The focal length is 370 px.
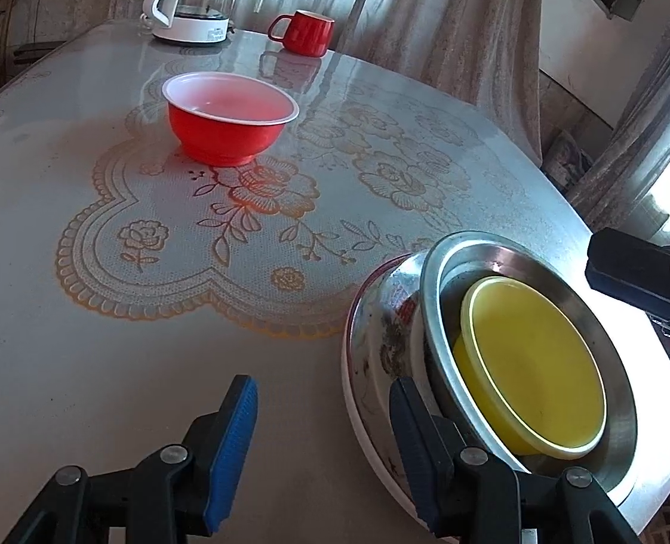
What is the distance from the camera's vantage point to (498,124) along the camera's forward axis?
1753 mm

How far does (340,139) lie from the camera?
39.9cm

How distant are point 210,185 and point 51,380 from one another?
18.2 centimetres

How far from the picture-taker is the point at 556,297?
222 millimetres

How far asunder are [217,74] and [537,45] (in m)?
1.999

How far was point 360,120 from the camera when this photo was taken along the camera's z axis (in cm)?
46.6

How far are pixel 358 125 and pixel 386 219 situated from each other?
197 millimetres

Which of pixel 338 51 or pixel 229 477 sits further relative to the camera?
pixel 338 51

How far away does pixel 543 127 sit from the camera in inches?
91.49

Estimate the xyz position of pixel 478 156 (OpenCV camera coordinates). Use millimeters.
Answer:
(242, -196, 565)

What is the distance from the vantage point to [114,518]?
5.7cm

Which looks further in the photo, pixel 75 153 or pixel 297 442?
pixel 75 153

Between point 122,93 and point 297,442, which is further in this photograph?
point 122,93

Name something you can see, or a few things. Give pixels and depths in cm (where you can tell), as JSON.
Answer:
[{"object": "floral plate", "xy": [372, 343], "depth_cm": 16.7}, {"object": "yellow bowl", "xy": [534, 367], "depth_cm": 21.1}, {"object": "table", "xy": [26, 319], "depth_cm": 14.0}, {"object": "steel bowl", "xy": [444, 289]}, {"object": "red bowl", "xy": [232, 122], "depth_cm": 23.5}, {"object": "glass kettle", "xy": [199, 0]}]

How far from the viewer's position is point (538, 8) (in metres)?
1.336

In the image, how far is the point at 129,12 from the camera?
1.232 metres

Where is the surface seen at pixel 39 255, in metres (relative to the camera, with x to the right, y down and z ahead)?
(-0.176, -0.012, 0.166)

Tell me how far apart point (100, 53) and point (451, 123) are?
62.4cm
